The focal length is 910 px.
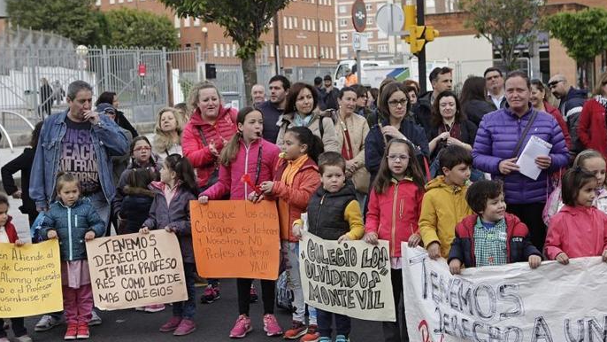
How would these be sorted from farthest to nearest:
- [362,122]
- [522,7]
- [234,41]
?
[522,7] > [234,41] > [362,122]

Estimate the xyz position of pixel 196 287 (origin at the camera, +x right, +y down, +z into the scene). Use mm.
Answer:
(-1115, 1218, 9473)

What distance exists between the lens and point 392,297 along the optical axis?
6.42 m

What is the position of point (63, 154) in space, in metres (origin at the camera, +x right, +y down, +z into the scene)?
(-2.06, -0.14, 7.75)

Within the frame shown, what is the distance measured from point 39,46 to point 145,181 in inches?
692

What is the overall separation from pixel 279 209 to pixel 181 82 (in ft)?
71.9

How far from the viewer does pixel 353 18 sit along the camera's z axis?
55.6 ft

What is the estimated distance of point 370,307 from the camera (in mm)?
6513

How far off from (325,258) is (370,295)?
45cm

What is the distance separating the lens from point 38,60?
80.5ft

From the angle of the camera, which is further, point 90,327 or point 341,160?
point 90,327

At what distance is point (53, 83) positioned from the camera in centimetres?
2472

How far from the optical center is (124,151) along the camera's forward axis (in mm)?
7874

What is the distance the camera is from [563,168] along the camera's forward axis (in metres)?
6.92

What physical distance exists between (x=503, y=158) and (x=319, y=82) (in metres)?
18.3

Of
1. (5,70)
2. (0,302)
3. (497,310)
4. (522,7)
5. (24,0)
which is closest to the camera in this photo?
(497,310)

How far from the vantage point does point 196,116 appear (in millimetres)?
8140

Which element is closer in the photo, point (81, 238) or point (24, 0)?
point (81, 238)

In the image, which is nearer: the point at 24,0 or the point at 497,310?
the point at 497,310

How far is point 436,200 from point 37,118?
1978 centimetres

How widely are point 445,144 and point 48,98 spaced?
18031mm

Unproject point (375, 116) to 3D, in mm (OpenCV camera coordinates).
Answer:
(642, -485, 8133)

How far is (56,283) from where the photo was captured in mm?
7341
